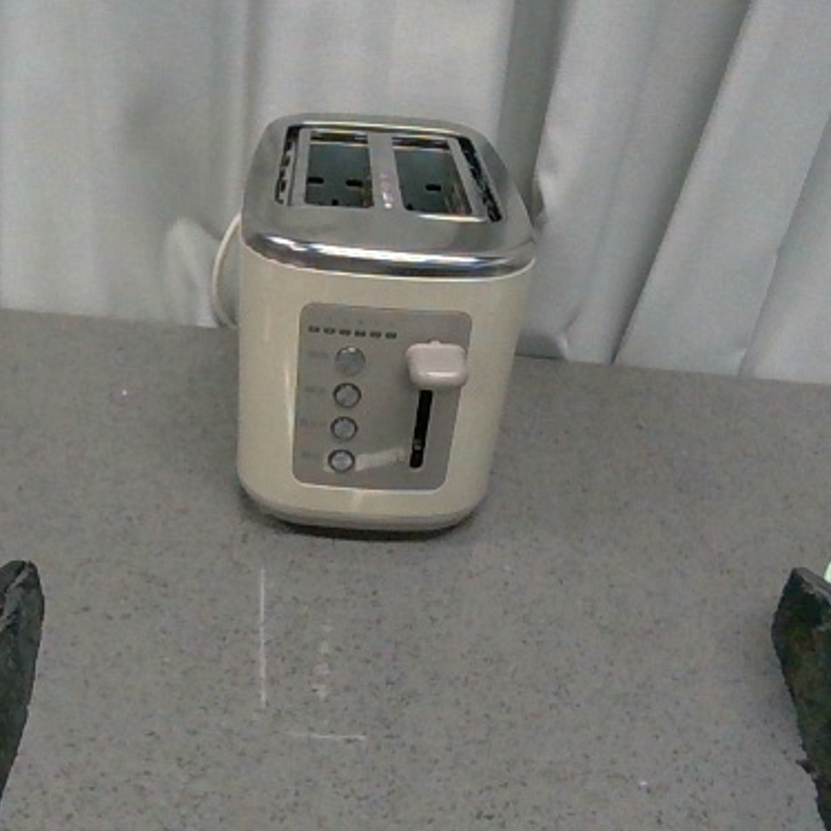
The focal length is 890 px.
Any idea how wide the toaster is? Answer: Approximately 14.1 centimeters.
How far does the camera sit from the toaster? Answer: Estimated at 43.2 centimeters.
